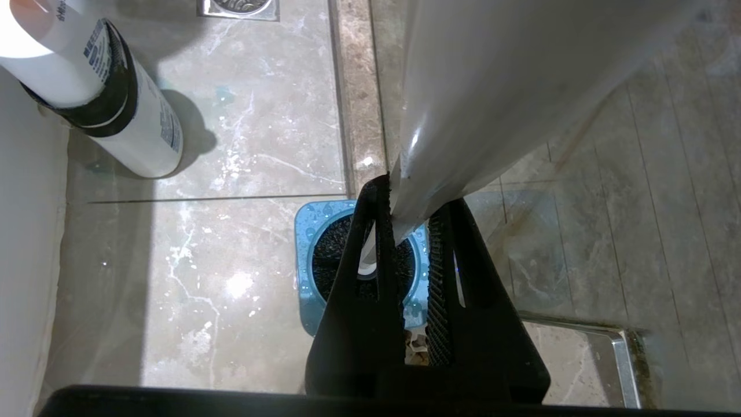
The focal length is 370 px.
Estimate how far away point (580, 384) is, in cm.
46.7
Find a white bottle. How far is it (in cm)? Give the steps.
Pixel: (124, 110)
Endpoints: (63, 118), (122, 37)
Size in pixels = sqrt((122 - 63)^2 + (118 - 37)^2) = 100 px
Actual size ≈ 7.5 cm
Distance from the camera = focal length * actual size / size in pixels = 370 * 7.5 / 100 = 27.8 cm
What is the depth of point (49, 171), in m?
0.375
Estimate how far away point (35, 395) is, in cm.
35.2
